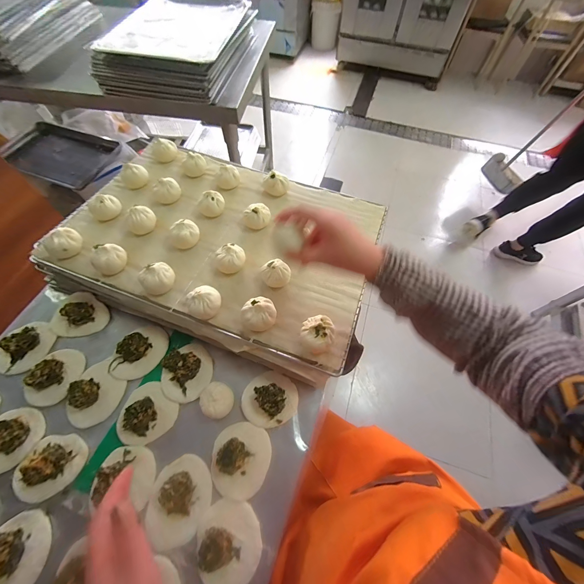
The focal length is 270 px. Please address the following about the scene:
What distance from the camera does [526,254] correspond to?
1.523 meters

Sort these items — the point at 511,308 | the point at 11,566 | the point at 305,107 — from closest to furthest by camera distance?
the point at 511,308 → the point at 11,566 → the point at 305,107

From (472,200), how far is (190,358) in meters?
2.129

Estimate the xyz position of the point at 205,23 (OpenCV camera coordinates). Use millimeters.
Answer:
(-330, -1018, 1014)

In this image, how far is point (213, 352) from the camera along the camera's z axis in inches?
19.54

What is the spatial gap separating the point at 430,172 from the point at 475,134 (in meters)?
0.508

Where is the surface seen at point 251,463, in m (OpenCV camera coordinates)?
(-0.062, 0.261, 0.407)

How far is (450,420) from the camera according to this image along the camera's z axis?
4.570 feet

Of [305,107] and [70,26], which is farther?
[305,107]

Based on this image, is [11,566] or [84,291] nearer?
[11,566]

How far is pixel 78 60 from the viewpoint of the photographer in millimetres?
1243

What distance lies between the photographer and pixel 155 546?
0.350 m

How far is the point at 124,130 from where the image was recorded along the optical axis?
163.5 cm

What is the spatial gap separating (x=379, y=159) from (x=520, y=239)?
3.433 feet

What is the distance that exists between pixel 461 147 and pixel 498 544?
105.49 inches

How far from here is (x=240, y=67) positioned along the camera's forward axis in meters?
1.039

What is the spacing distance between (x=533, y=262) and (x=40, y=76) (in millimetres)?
2564

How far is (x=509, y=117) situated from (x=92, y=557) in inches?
118.08

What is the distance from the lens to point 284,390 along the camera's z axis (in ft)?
1.491

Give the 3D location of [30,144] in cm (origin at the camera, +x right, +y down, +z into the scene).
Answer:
(-154.9, -87.1, 157.9)

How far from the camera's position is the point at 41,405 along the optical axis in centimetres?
43.9

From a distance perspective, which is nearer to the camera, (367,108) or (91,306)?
(91,306)

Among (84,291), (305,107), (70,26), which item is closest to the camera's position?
(84,291)
